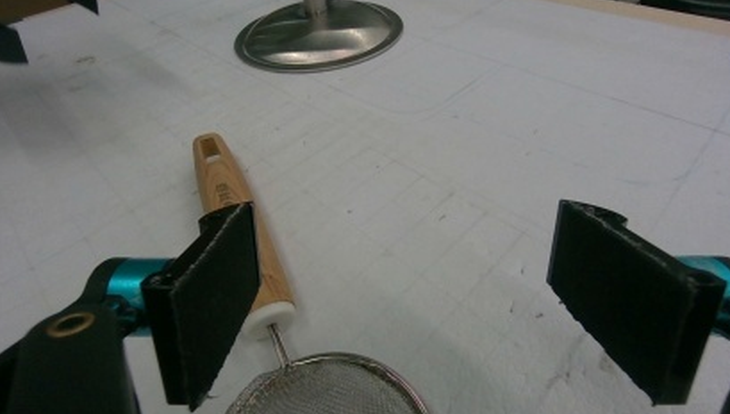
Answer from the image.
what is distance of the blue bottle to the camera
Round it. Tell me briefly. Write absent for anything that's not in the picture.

absent

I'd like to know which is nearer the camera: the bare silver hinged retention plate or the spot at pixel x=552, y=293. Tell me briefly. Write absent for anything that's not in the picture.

absent

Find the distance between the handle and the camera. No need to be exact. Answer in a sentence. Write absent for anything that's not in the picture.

By my estimate, the handle is 180 mm from the camera.

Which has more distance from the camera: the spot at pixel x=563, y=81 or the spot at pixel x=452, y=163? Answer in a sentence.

From the camera's viewpoint, the farther of the spot at pixel x=452, y=163 and the spot at pixel x=563, y=81 is the spot at pixel x=563, y=81.

